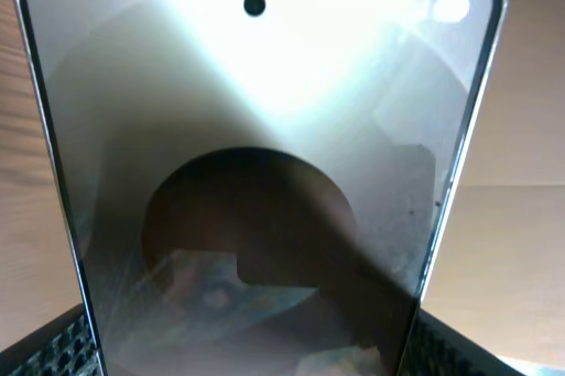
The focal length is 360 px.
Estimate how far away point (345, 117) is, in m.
0.066
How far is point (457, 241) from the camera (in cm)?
83.6
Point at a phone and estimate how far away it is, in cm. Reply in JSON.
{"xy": [259, 120], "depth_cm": 6.7}
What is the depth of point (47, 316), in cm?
25.9
